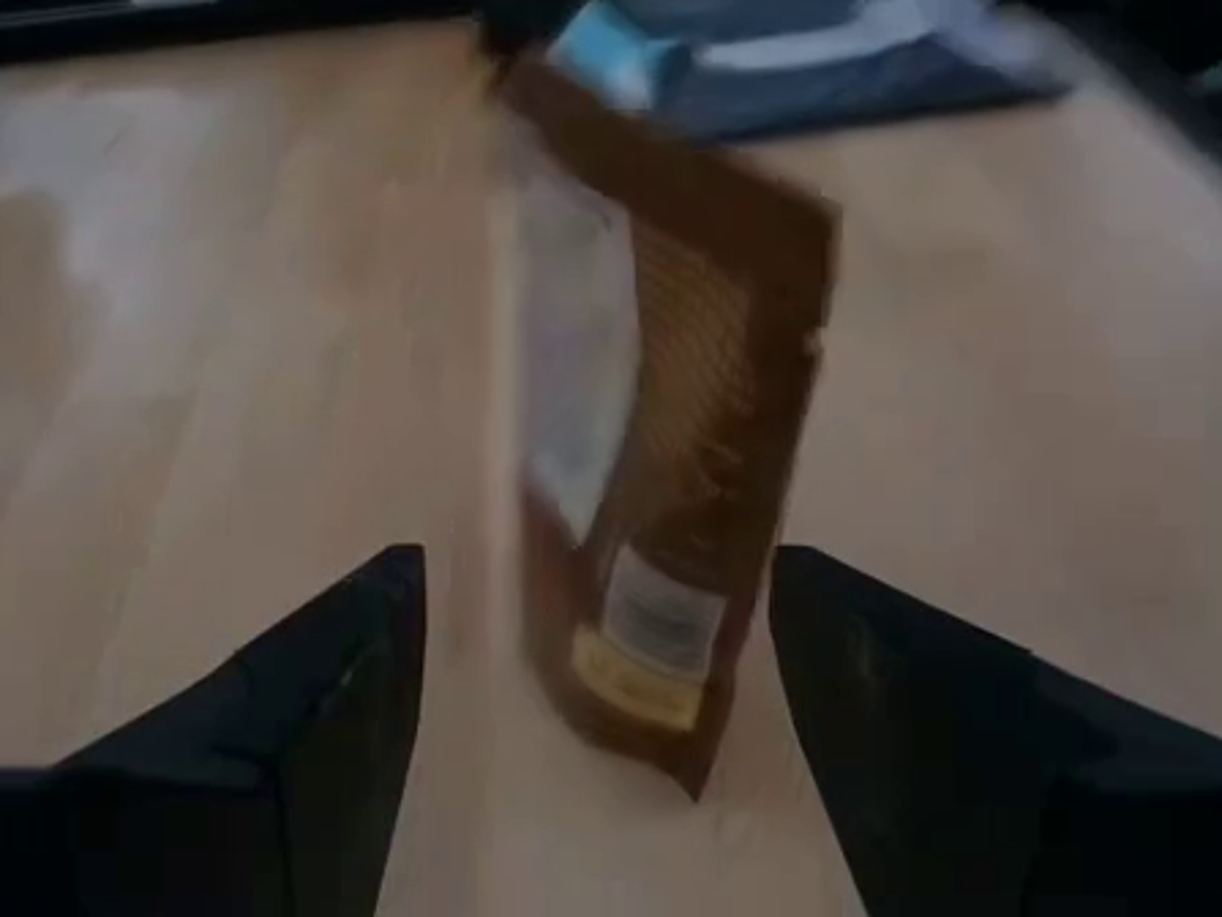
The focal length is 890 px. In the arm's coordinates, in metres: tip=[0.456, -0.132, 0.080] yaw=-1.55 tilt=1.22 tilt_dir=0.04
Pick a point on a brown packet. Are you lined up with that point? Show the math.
Brown packet: pixel (669, 246)
Going straight down, the gripper lands at: (608, 855)
Error right in the picture ~ 0.009 m
Error up in the picture ~ 0.021 m
Picture right, in the arm's axes = (cos(yaw), sin(yaw)) = (cos(-1.55), sin(-1.55)) = (0.021, -1.000)
Picture up, in the arm's axes = (-sin(yaw), cos(yaw)) = (1.000, 0.021)
Move = error right * picture right + error up * picture up = 0.009 * (0.021, -1.000) + 0.021 * (1.000, 0.021) = (0.021, -0.009) m
Target = tip + move = (0.456, -0.132) + (0.021, -0.009) = (0.477, -0.141) m
Distance to move = sqrt(0.021**2 + (-0.009)**2) = 0.023 m
Lined up (within 0.02 m)? 0.023 >= 0.02, so no
